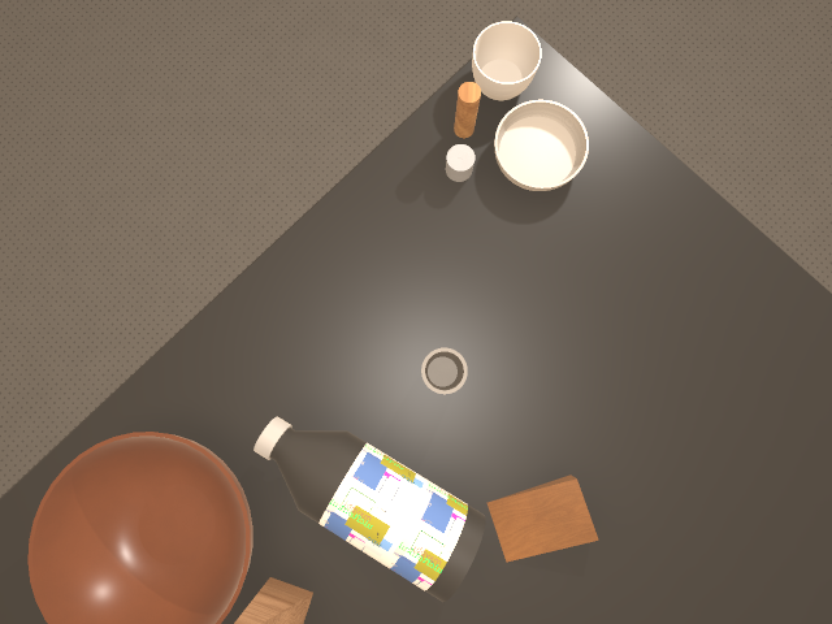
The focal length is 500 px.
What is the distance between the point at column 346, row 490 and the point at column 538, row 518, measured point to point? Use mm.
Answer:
Roughly 159 mm.
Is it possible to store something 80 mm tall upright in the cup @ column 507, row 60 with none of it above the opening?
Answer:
Nope.
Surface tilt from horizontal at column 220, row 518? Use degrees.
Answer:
Roughly 10 deg.
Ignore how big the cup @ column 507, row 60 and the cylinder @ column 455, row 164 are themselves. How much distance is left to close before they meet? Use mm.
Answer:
Roughly 52 mm.
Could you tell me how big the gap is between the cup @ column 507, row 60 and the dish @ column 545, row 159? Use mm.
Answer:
Roughly 10 mm.
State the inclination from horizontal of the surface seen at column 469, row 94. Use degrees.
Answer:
Roughly 1 deg.
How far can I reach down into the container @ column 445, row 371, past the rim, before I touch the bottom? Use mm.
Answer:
Roughly 41 mm.
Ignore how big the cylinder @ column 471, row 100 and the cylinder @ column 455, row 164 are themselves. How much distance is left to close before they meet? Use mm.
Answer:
Roughly 17 mm.
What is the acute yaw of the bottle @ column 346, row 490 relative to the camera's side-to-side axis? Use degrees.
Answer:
Roughly 31 deg.
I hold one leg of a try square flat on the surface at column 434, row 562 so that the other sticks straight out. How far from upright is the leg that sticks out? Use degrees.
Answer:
Roughly 9 deg.
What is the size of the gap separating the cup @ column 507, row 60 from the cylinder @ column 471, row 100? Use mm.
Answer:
Roughly 19 mm.
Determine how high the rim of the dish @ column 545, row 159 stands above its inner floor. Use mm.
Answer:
Roughly 16 mm.
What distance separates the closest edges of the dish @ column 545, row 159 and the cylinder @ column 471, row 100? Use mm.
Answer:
Roughly 20 mm.
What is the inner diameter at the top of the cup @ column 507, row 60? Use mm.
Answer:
Roughly 54 mm.
